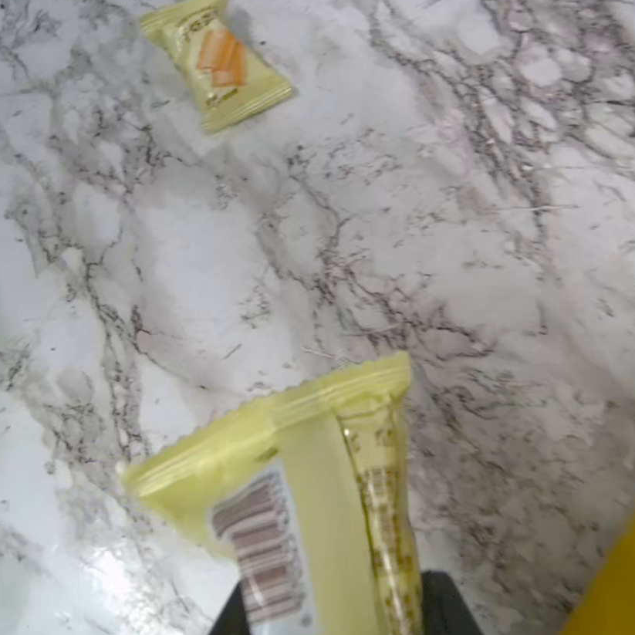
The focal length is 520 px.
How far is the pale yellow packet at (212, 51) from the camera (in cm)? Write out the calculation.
Actual size ≈ 7.8 cm
Opposite edges: (181, 1), (251, 114)
Size in pixels = sqrt((251 - 181)^2 + (114 - 1)^2) = 133 px
Depth = focal length * actual size / size in pixels = 520 * 7.8 / 133 = 30.5 cm
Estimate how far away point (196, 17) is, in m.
0.297
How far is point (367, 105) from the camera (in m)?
0.308
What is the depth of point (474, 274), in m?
0.258
